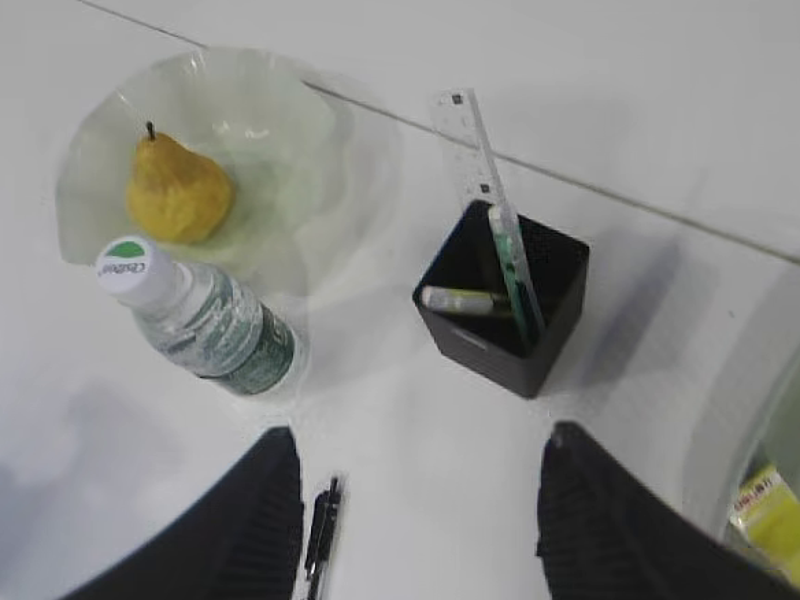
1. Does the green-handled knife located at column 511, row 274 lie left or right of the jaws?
right
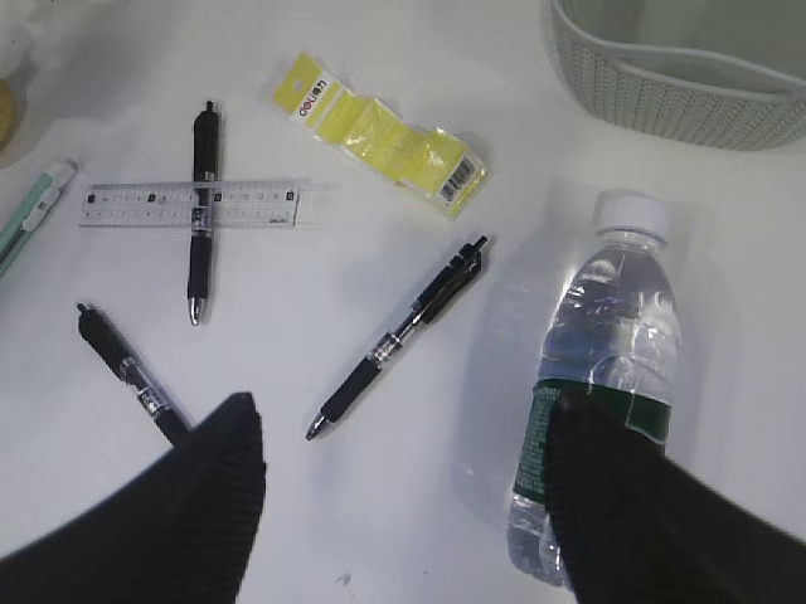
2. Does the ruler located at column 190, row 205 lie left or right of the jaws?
left
